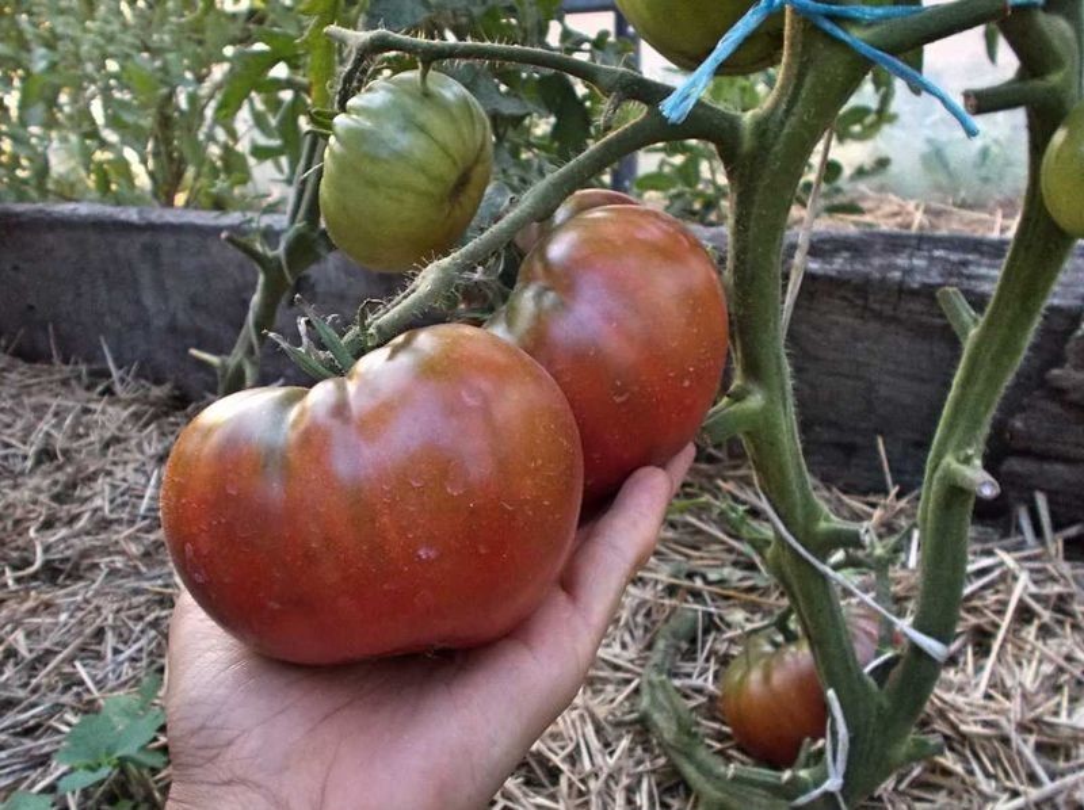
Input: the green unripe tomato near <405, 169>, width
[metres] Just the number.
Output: 0.052
